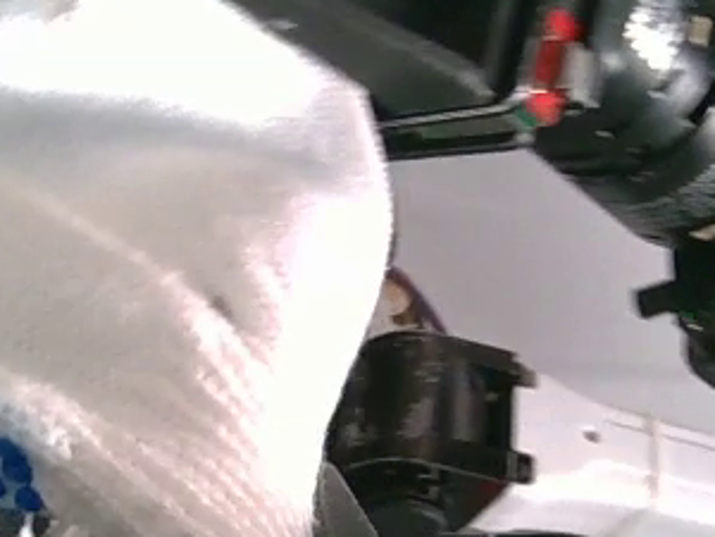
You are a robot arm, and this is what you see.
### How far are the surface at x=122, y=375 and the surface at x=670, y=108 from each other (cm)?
Around 16 cm.

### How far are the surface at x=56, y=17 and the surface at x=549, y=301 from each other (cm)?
Around 60 cm.

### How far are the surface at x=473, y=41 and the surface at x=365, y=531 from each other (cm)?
Around 9 cm.

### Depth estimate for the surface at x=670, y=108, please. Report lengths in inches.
Around 9 in.

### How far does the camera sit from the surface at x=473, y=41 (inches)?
Around 7 in.

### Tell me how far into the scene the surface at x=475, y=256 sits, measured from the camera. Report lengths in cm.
Around 72 cm.

